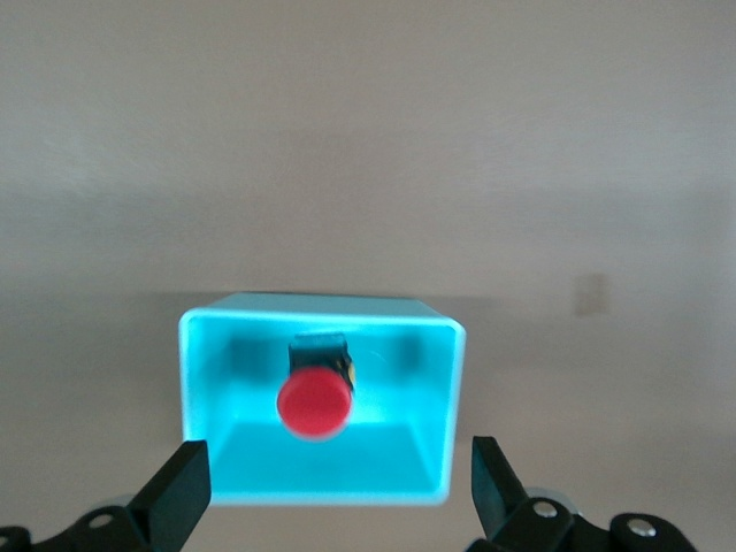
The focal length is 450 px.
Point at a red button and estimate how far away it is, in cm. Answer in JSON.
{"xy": [315, 397], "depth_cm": 23.1}
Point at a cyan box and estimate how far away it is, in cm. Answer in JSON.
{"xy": [392, 453], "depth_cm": 29.8}
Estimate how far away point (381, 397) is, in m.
0.319
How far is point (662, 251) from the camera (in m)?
0.305
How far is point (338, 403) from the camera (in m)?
0.232
